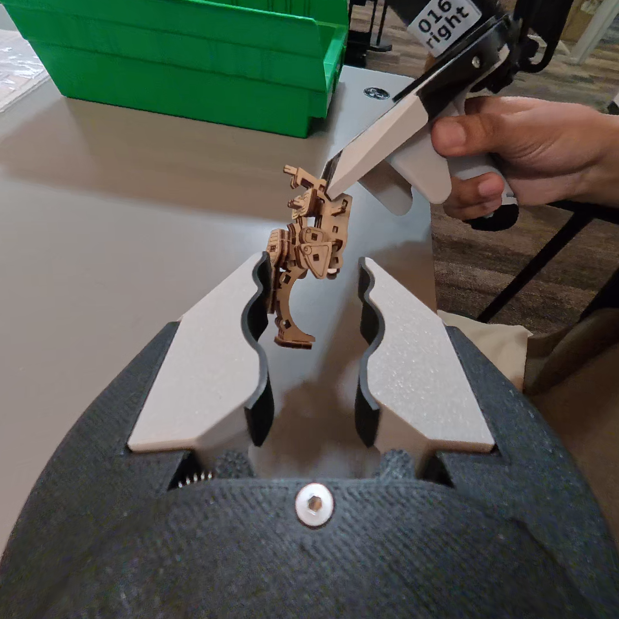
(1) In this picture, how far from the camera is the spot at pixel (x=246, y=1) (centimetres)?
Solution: 37
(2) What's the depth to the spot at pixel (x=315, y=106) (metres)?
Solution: 0.29
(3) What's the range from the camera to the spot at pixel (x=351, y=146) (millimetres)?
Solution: 157
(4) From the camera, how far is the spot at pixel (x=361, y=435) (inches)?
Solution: 3
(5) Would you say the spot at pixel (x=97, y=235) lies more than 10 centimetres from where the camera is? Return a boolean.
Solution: true
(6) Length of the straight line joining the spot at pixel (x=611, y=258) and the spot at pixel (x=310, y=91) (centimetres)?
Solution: 169
